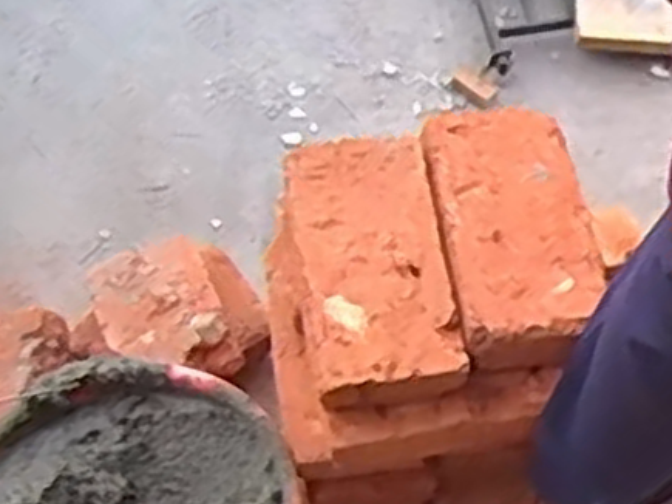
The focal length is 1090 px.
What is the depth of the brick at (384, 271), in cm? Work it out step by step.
Edges: (338, 139), (395, 402)
Real size ≈ 18.9 cm
Apparent size = √((395 - 338)² + (402 - 139)²) = 269 px
Depth = focal length × real size / apparent size = 1090 × 18.9 / 269 = 76.6 cm
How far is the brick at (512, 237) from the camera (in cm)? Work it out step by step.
Edges: (490, 110), (549, 366)
Real size ≈ 18.4 cm
Apparent size = √((549 - 490)² + (366 - 110)²) = 263 px
Depth = focal length × real size / apparent size = 1090 × 18.4 / 263 = 76.3 cm
